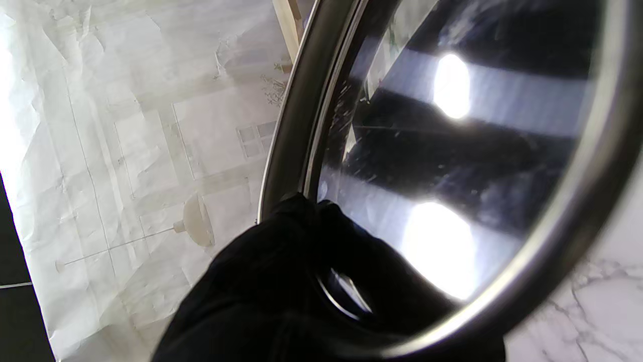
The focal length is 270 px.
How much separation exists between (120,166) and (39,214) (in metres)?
0.264

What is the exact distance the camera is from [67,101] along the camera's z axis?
74.4 cm

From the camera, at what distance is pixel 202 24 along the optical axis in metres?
0.781

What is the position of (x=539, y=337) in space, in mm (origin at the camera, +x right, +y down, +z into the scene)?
(269, 173, 325)

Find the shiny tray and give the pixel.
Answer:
[452, 151]

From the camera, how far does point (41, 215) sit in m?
0.736

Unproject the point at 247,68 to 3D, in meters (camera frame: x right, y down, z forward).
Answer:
(-0.194, -0.352, 0.776)

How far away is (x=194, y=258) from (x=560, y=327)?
28.34 inches

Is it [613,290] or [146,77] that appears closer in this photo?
[613,290]

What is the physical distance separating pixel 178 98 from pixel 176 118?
0.182 ft

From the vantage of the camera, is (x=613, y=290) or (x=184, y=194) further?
(x=184, y=194)

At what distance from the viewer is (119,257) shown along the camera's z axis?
717 millimetres

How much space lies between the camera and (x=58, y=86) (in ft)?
2.452

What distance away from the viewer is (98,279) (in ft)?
2.353

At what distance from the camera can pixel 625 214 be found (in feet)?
0.652

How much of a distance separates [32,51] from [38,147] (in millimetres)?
279

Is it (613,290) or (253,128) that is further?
(253,128)

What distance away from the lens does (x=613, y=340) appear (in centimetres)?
23.3
